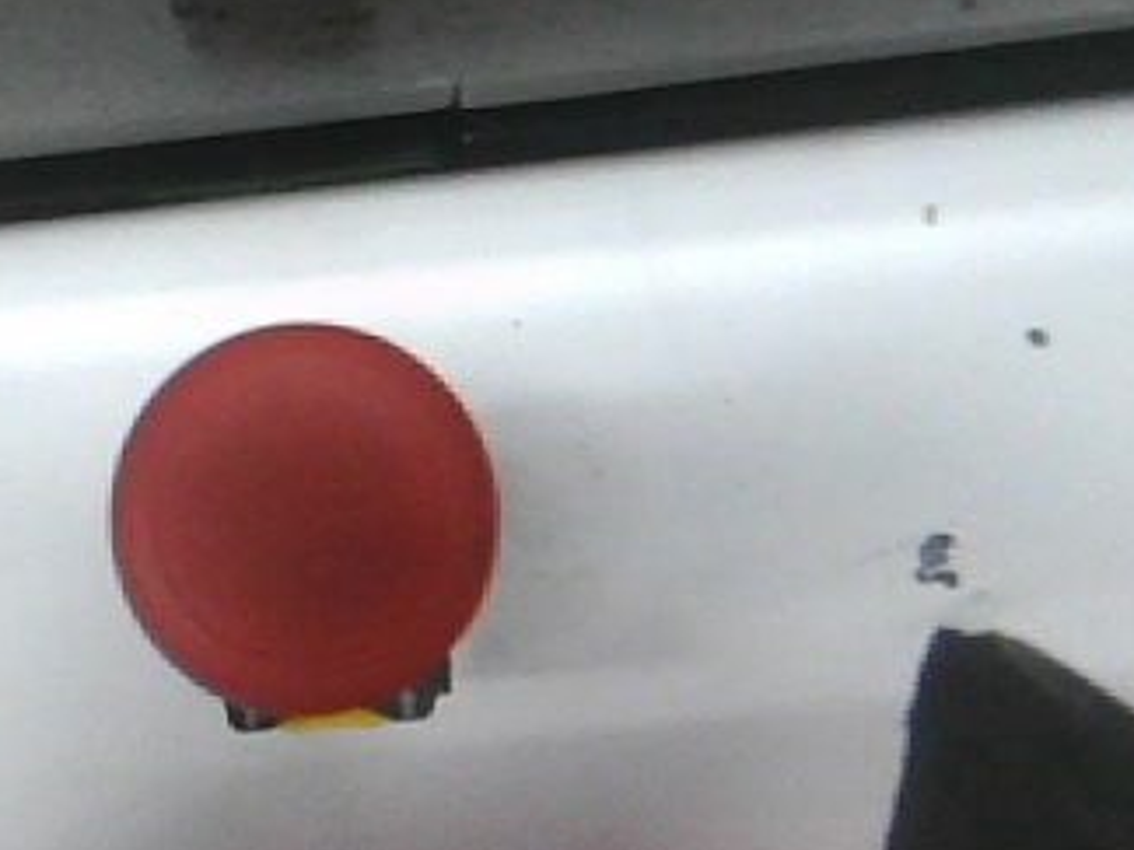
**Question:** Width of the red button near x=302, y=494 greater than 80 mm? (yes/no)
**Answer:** no

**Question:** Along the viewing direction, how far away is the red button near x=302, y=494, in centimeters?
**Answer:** 16.7 cm

